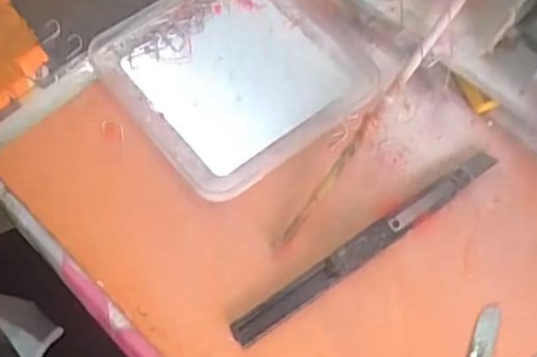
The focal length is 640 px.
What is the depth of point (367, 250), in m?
0.274
